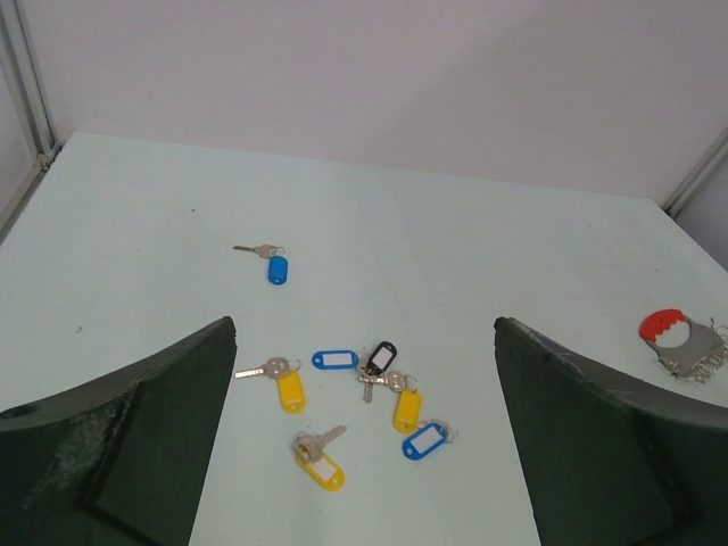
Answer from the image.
Prompt: so is the smooth yellow plastic tag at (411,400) within 5.1 inches of the fingertips in a straight line or what?
A: Yes B: No
Response: B

Prompt: As seen in the frame, on which horizontal side of the yellow-tagged key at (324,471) are the fingertips?
A: left B: right
Response: B

